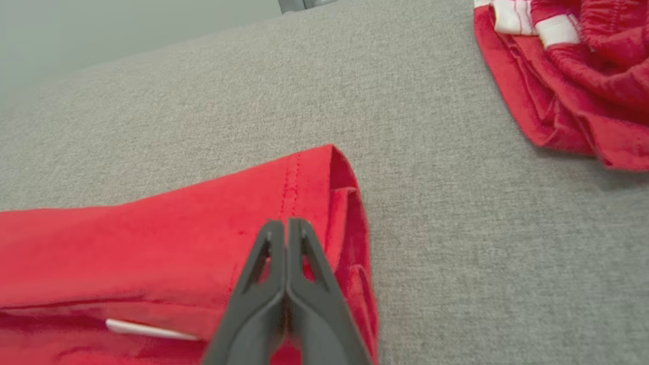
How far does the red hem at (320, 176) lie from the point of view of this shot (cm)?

14.3 centimeters

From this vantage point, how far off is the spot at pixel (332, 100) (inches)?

8.9 inches

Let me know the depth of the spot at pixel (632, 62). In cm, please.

16.6 centimeters

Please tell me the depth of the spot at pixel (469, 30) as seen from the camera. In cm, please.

24.3 centimeters

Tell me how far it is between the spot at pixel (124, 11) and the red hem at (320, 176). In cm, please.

65.7 centimeters

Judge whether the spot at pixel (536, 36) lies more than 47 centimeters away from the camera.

no

